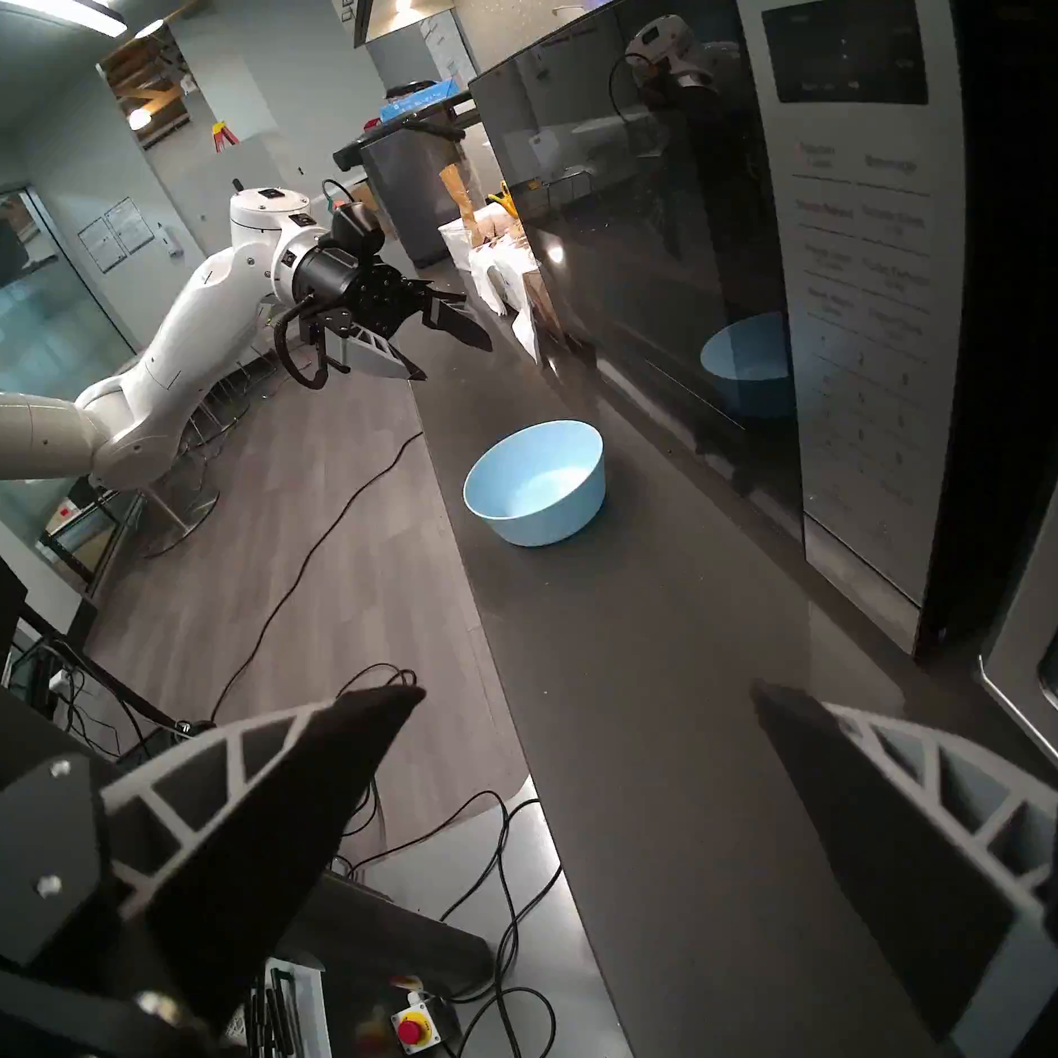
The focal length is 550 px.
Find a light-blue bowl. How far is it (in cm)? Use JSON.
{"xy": [536, 480], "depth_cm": 49.3}
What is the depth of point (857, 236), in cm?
16.3
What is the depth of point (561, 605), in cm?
38.4
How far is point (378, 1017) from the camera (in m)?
0.788
